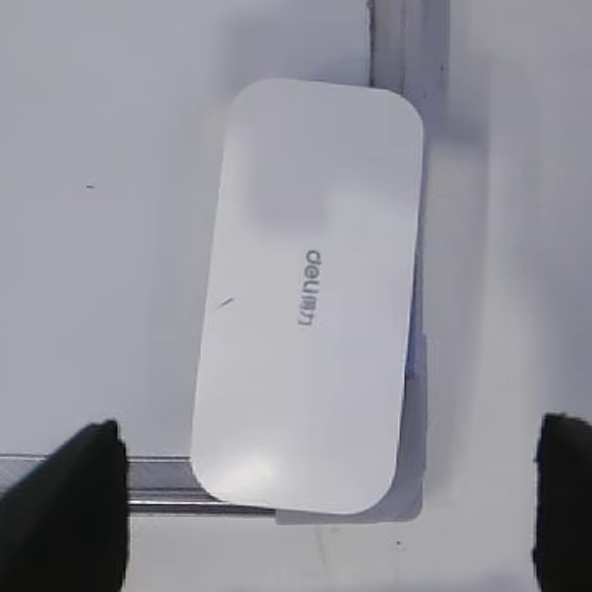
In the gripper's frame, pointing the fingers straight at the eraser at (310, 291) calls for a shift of 0.4 cm left and 2.3 cm down.
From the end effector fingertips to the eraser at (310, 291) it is 12.1 cm.
